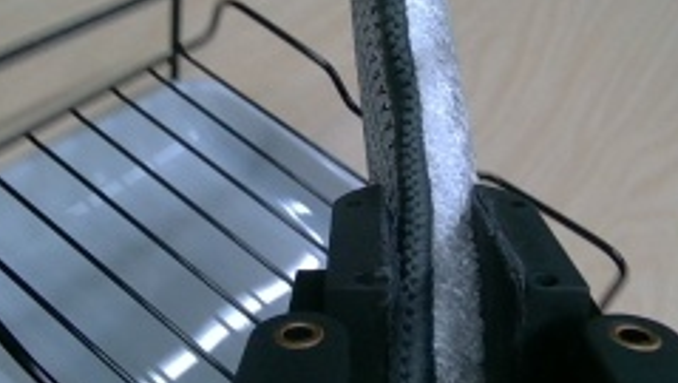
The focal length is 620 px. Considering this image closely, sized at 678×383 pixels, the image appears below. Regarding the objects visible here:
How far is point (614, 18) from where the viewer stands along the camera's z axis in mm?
429

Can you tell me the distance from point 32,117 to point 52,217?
0.057 m

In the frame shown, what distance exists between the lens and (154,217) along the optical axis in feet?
0.783

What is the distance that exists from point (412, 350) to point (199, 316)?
0.146 metres

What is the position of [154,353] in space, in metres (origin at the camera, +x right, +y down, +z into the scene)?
(-0.061, 0.054, 0.207)

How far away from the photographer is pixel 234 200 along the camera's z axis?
0.252 m

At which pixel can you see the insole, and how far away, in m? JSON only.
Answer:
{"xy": [415, 140], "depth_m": 0.104}

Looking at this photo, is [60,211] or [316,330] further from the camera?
[60,211]

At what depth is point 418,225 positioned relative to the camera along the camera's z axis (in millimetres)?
95

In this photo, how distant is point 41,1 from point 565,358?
1.008 ft

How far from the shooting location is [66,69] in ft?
0.925

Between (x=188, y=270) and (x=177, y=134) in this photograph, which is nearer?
(x=188, y=270)

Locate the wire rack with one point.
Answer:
(58,239)

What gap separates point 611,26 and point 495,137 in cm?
17.2

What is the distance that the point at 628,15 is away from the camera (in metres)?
0.438

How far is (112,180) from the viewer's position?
0.244 meters

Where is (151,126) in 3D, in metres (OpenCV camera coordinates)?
(-0.078, -0.027, 0.263)

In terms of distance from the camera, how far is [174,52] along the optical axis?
259 mm

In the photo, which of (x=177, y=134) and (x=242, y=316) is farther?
(x=177, y=134)
